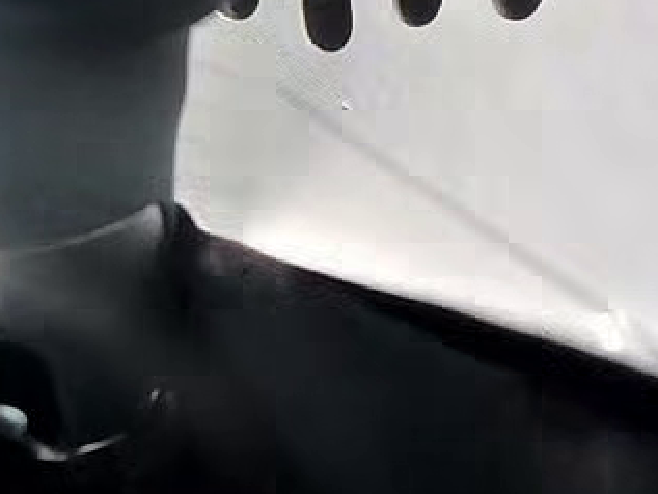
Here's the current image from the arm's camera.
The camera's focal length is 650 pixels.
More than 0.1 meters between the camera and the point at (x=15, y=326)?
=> No
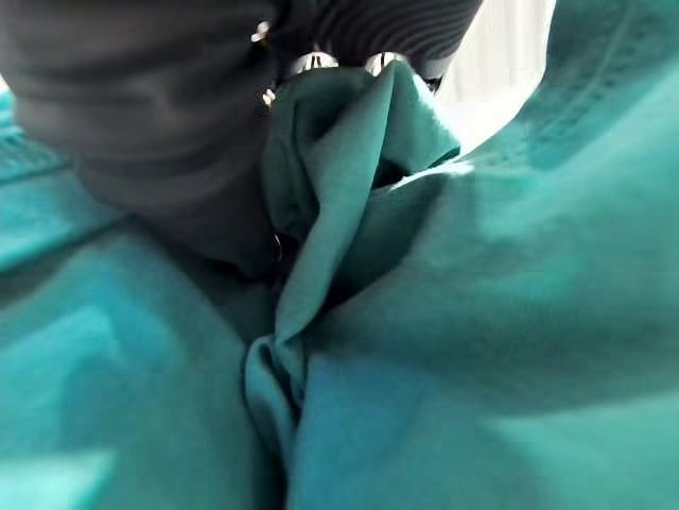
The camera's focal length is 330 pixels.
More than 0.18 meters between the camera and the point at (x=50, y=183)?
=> No
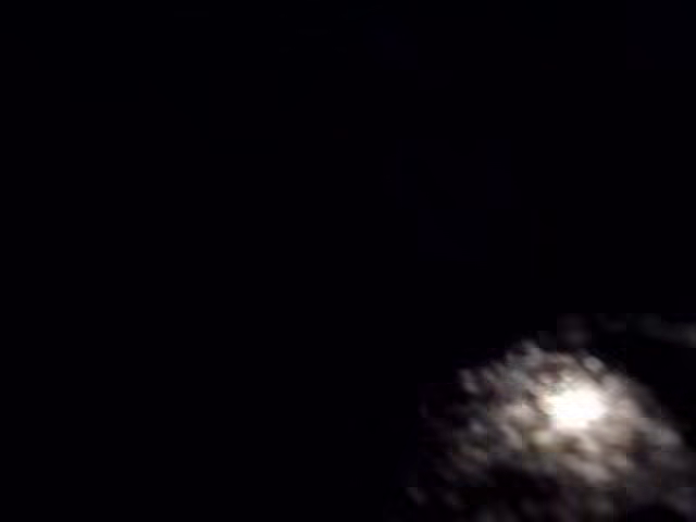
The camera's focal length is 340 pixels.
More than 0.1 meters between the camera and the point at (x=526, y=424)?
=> No
